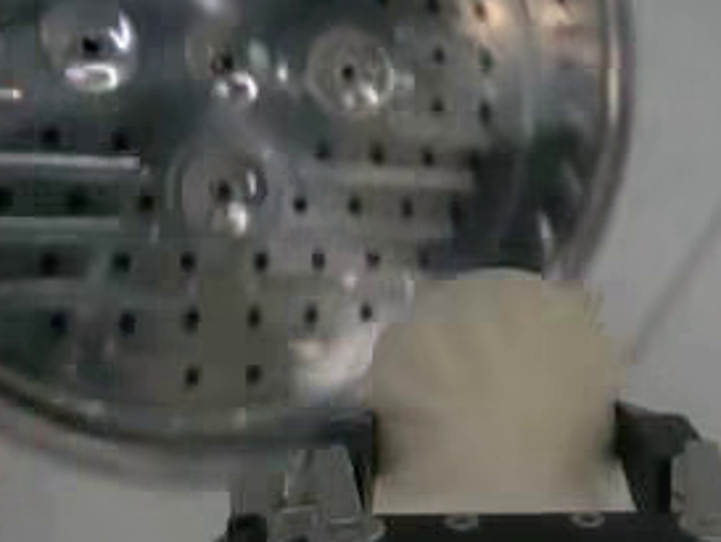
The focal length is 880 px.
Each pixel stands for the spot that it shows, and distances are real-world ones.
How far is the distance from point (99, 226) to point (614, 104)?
0.202m

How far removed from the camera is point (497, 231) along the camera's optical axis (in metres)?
0.393

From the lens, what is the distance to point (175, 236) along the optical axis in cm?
35.1

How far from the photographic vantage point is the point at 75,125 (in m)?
0.335

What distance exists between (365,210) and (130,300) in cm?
10.1

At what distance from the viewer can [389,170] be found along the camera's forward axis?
0.379 m

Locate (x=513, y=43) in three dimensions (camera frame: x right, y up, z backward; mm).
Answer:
(69, 101, -381)

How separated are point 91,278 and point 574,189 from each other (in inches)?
7.52

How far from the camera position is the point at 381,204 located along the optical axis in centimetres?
37.9

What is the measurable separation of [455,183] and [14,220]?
0.177m

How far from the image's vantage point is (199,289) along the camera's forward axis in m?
0.355

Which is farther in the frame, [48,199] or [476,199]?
[476,199]

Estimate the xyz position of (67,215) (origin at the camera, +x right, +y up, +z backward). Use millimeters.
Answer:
(-106, 21, -337)

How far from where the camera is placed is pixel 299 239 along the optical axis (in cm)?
36.8

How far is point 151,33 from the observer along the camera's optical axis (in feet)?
1.123

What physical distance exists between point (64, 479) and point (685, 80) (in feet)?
1.465

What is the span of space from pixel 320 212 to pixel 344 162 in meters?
0.024

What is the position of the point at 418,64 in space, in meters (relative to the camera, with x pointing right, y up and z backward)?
(0.026, 0.090, -0.378)

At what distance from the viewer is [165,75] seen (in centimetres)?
34.5

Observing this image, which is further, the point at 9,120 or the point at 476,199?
the point at 476,199
